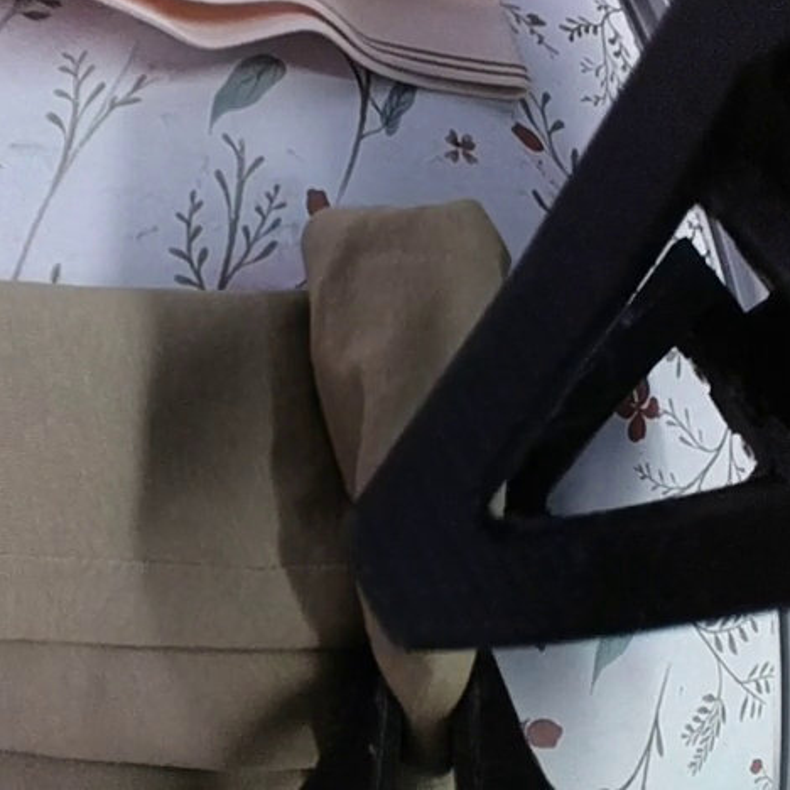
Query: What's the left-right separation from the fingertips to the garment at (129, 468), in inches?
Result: From here, 1.8 in left.
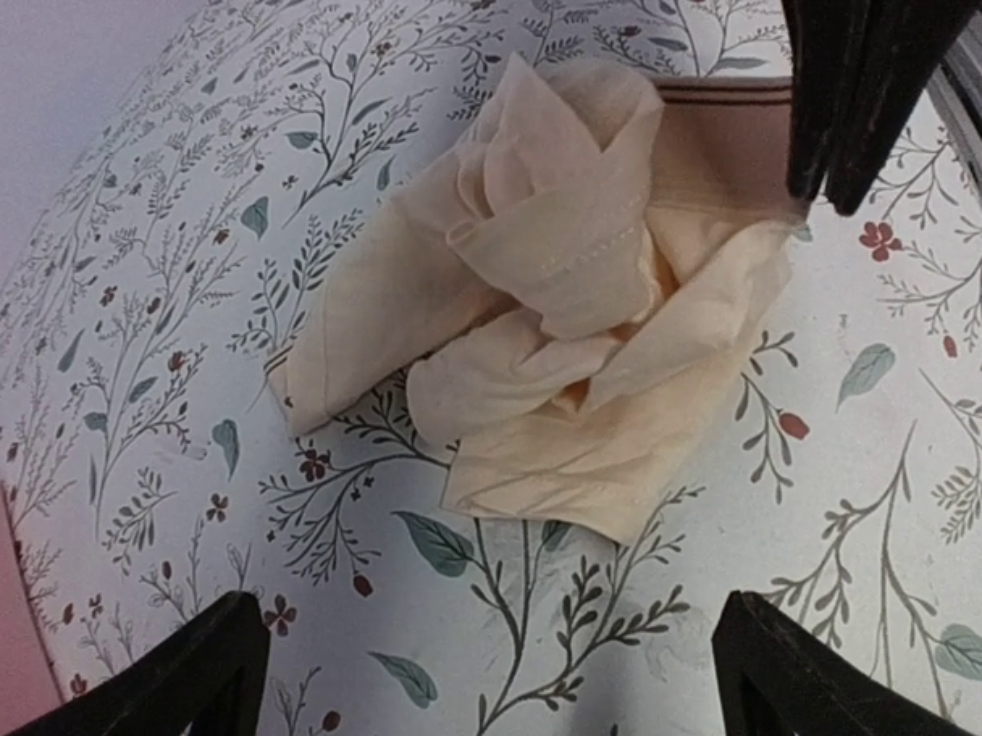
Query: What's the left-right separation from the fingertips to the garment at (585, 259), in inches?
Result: From here, 0.8 in right.
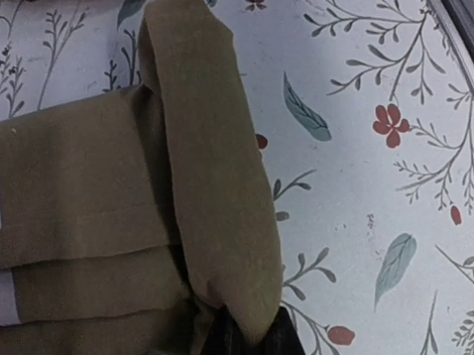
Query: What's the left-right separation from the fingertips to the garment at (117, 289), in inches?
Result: From here, 1.6 in left.
